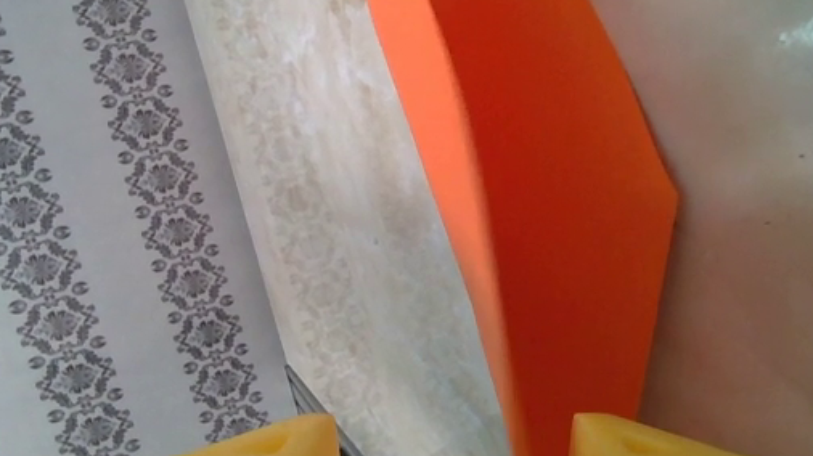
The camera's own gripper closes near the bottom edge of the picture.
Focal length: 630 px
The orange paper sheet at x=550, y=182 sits 6.0 cm from the gripper's fingertips.
